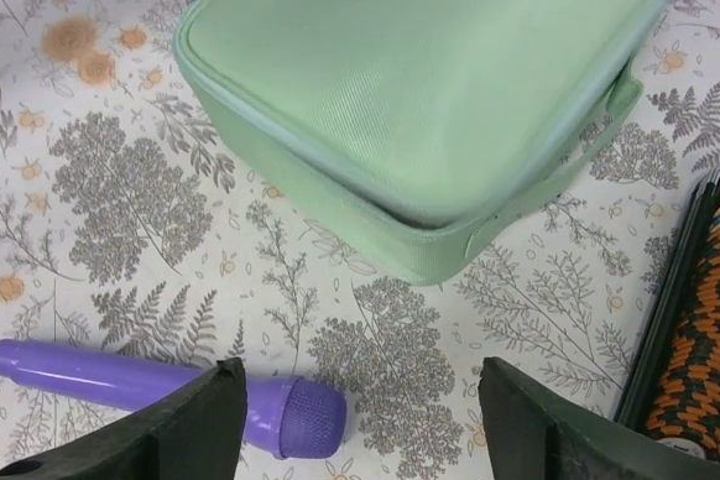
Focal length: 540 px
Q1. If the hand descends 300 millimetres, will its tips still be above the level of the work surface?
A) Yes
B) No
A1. B

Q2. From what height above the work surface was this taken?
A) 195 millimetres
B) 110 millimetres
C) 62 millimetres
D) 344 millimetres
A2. D

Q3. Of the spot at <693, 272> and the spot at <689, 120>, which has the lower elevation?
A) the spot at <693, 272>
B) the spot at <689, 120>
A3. B

